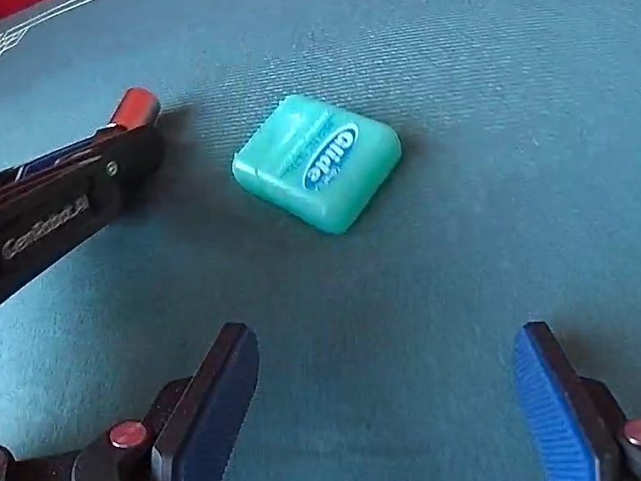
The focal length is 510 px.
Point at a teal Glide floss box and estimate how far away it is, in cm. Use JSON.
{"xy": [317, 159], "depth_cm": 16.0}
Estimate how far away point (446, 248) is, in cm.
15.3
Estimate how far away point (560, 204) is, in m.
0.153
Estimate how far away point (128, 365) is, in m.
0.151
